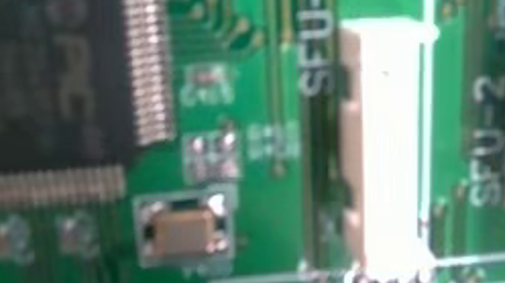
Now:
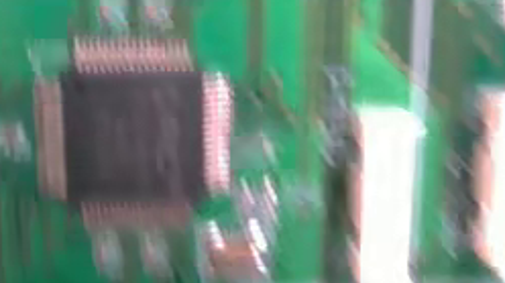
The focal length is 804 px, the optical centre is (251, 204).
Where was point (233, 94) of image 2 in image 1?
[166, 5]
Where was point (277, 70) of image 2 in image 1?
out of view
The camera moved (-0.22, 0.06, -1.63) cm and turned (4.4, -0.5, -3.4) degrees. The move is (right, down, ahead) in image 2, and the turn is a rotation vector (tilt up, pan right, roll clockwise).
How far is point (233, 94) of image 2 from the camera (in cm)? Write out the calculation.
In image 1: (166, 5)
Lens distortion: small
Without the rotation = (166, 5) rotated by (-4.4, 0.5, 3.4) degrees = (184, 65)
Parallax in x = 184 − 233 = -49 px
Pixels from centre = 184 − 251 = -67 px
Depth = (focal length × move right − pixels from centre × move ahead) / parallax = (804 × (-0.22) − (-67) × (-1.63)) / (-49) = (-176.88 − 109.21) / (-49) = -286.09 / (-49) = 5.8 cm
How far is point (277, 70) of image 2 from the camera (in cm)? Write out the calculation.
In image 1: out of view, so can't triangulate
Depth ≈ 5.7 cm
